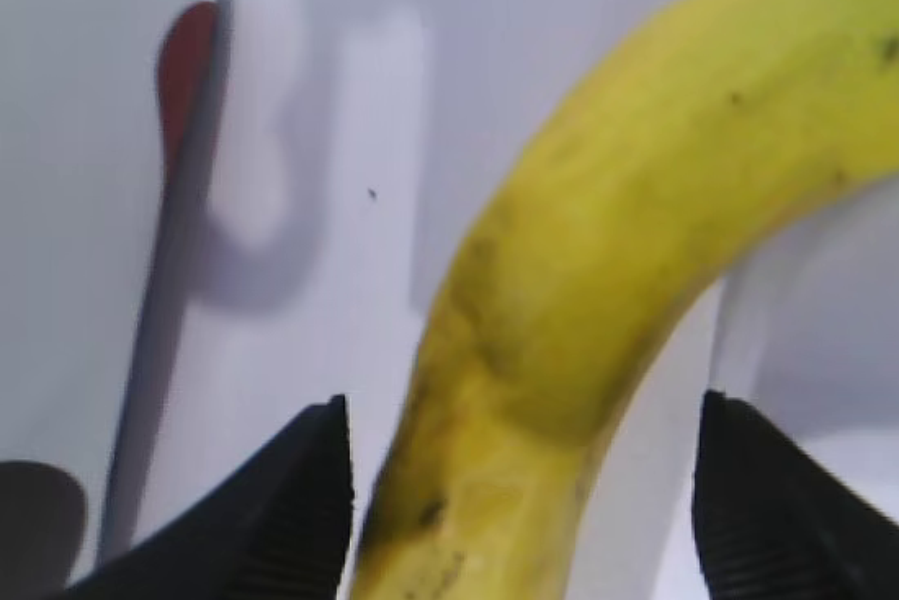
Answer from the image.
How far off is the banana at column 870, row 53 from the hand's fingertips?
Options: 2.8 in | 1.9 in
2.8 in
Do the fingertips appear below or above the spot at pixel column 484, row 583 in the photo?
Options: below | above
above
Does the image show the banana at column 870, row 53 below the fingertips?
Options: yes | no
no
